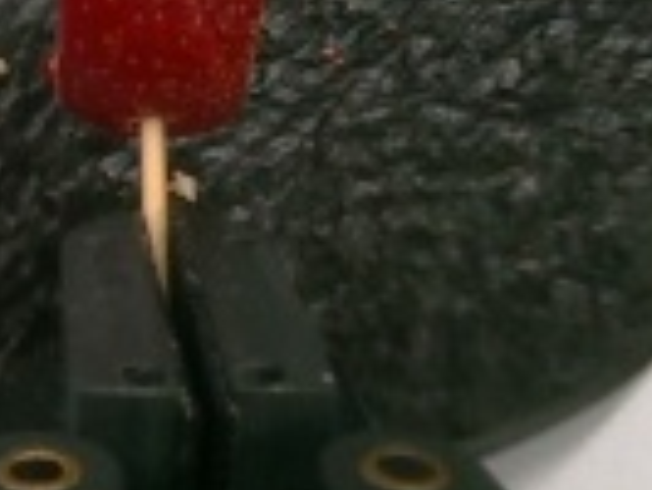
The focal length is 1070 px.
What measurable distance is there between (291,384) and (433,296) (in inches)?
3.08

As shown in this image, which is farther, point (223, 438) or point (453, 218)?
point (453, 218)

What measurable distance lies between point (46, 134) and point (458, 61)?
6.9cm

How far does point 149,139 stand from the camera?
0.365ft

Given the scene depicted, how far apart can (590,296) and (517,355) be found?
1.6 cm

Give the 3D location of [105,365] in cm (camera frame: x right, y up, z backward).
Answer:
(-1.7, -0.9, -8.0)

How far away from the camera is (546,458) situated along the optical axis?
0.168 meters

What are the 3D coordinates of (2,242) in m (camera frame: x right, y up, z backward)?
(-0.043, 0.000, -0.138)

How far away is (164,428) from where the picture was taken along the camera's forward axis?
0.256ft

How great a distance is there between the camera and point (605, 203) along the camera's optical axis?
17.0 centimetres

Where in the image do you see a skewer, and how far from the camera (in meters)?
[149, 178], 0.109 meters

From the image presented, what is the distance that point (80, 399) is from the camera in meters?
0.076

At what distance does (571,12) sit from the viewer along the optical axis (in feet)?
0.626

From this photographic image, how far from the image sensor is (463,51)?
184 mm

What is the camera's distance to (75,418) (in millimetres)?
76

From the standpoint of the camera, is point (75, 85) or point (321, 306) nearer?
point (75, 85)

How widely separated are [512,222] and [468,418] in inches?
1.42

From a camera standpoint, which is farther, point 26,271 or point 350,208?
point 350,208
